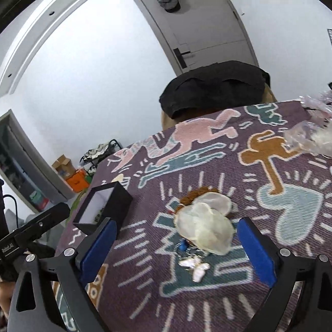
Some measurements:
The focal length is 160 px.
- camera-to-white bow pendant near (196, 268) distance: 17.2 centimetres
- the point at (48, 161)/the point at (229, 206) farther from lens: the point at (48, 161)
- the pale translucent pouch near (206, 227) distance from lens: 18.4 centimetres
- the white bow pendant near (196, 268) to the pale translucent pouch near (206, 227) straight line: 5.9 centimetres
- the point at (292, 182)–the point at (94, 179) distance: 60.0 centimetres
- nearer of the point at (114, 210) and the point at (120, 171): the point at (114, 210)
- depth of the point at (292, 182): 19.5 centimetres
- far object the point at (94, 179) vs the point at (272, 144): the point at (94, 179)
